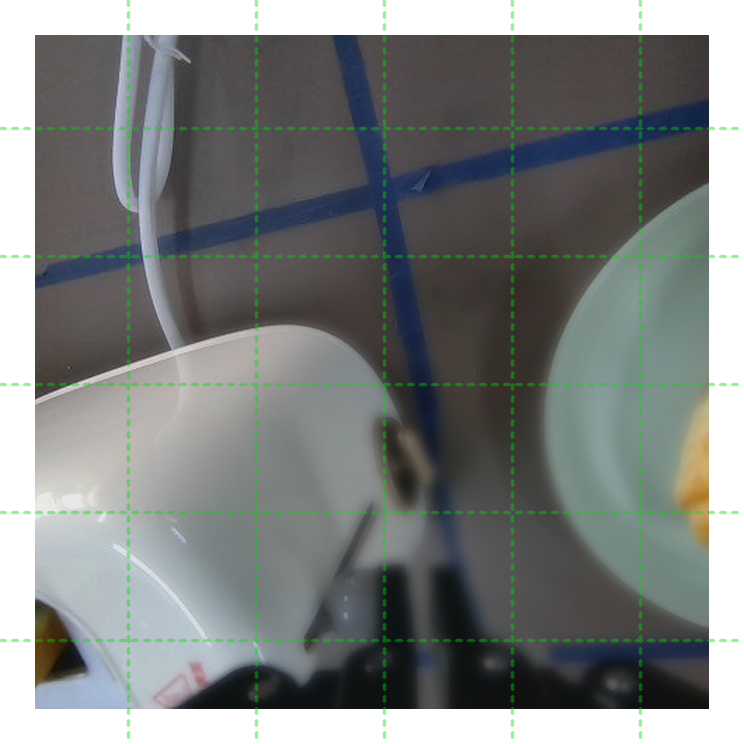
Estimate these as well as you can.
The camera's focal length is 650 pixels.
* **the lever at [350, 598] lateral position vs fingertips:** 17 mm to the left.
